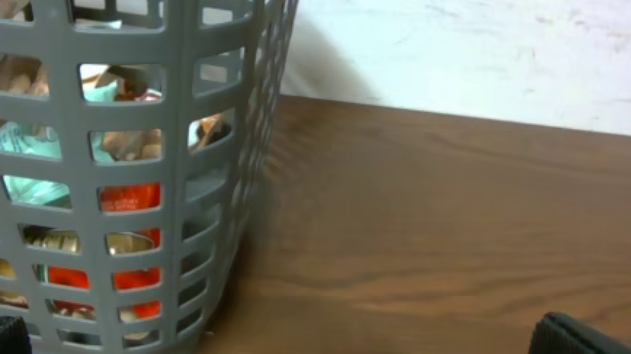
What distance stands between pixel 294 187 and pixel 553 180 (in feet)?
0.927

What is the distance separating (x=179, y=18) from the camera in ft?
0.423

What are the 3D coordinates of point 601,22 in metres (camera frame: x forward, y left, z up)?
(0.573, -0.331, 0.180)

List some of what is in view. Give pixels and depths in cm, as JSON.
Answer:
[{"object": "white wall", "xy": [518, 12], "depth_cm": 56.7}, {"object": "container", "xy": [38, 113], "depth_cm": 13.9}]

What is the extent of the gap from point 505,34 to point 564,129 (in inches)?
6.27

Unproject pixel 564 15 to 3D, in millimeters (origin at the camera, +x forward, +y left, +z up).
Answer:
(569, -288, 188)

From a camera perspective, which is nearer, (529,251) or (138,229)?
(138,229)

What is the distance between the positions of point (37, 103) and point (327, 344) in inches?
8.85

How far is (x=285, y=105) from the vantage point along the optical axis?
0.594 metres

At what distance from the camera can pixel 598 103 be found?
627 millimetres

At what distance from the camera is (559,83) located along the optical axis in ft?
2.008

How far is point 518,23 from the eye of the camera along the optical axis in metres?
0.574

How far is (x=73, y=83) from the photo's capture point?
5.21 inches

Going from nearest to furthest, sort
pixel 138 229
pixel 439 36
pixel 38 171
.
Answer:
pixel 38 171, pixel 138 229, pixel 439 36

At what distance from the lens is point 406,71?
0.606m

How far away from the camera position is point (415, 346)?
1.006 ft

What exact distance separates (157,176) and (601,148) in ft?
1.963

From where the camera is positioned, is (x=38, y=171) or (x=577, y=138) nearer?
(x=38, y=171)
